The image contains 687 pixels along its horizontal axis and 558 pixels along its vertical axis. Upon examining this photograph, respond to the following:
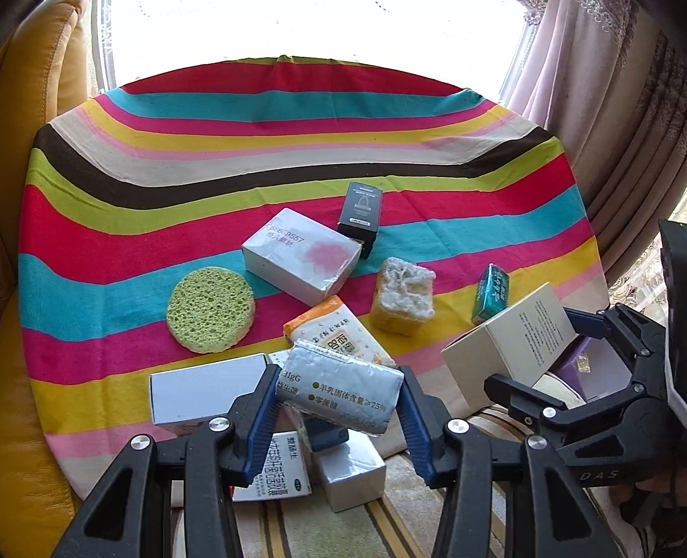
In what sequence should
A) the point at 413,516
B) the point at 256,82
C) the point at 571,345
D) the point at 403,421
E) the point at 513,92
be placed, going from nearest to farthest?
the point at 403,421, the point at 413,516, the point at 571,345, the point at 256,82, the point at 513,92

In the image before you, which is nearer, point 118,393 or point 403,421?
point 403,421

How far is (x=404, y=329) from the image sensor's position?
231mm

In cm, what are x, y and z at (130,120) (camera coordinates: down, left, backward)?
(-27.2, 34.7, -30.7)

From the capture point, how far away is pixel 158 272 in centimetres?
23.9

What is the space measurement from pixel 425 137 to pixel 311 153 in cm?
27.5

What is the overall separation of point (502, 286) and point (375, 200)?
164 millimetres

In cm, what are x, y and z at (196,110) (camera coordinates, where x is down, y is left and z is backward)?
(-31.1, 26.1, -39.0)

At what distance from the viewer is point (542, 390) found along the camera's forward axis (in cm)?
19.8

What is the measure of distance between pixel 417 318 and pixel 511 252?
0.235m

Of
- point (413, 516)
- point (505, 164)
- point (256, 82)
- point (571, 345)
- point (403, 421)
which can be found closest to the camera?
point (403, 421)

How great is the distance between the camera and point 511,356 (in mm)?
131

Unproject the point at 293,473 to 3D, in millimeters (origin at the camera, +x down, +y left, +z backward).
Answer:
(108, 27, -128)

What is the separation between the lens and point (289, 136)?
457 mm

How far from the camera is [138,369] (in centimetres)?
17.8

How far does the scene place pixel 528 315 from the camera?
14.8 cm

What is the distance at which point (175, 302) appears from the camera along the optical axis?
0.206 m

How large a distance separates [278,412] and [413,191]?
371 millimetres

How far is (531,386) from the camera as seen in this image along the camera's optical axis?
0.125m

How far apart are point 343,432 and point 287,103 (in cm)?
54.4

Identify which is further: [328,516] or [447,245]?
[447,245]

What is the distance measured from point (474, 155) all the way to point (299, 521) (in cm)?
62.5

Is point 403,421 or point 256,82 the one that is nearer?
point 403,421
